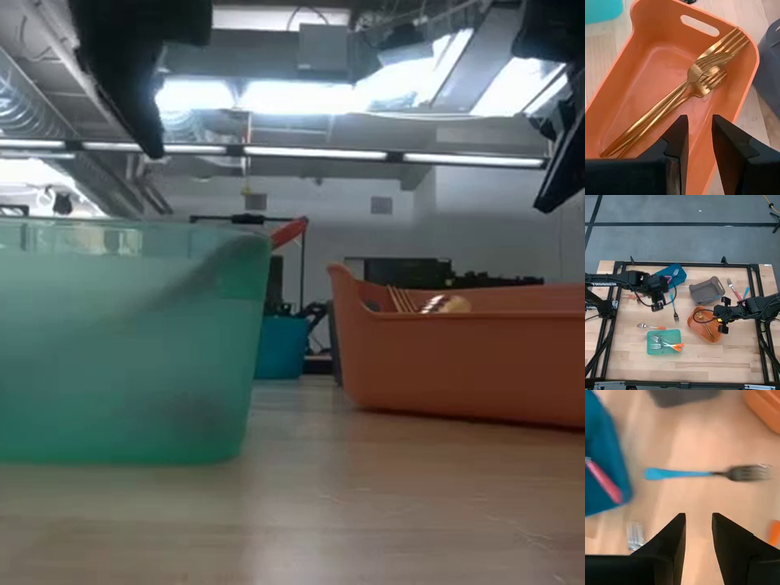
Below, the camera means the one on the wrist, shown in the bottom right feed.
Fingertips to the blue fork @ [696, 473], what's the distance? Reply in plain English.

The distance separating the blue fork @ [696, 473] from the fingertips is 8 inches.

